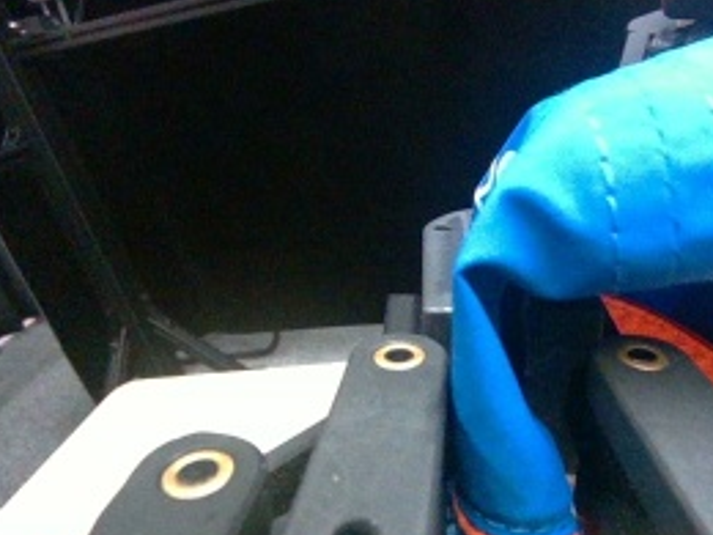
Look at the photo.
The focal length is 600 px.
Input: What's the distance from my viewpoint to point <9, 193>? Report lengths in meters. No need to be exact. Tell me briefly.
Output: 1.4 metres, roughly.
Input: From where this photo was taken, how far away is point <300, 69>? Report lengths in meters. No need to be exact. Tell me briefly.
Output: Roughly 1.3 metres from the viewpoint.
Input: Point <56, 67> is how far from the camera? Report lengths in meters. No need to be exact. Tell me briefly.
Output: 1.4 metres, roughly.
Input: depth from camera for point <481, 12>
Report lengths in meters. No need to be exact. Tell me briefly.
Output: Close to 1.1 metres.
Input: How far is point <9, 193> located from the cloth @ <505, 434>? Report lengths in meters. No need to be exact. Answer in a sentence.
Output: My estimate is 1.6 metres.
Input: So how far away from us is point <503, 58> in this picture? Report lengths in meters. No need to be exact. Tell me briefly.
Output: Roughly 1.2 metres from the viewpoint.
